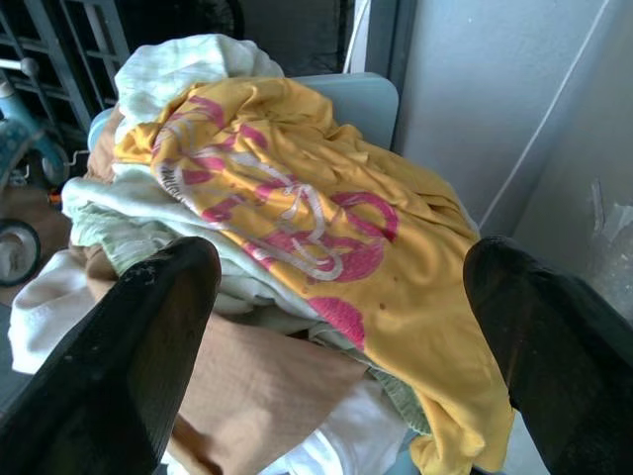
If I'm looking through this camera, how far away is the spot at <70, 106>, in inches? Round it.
45 in
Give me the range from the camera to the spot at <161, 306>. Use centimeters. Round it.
7 cm
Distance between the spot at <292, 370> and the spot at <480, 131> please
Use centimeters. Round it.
82 cm
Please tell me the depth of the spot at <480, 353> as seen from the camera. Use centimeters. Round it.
24 cm
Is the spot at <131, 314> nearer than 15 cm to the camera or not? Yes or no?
Yes
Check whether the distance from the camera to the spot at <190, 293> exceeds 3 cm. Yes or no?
Yes
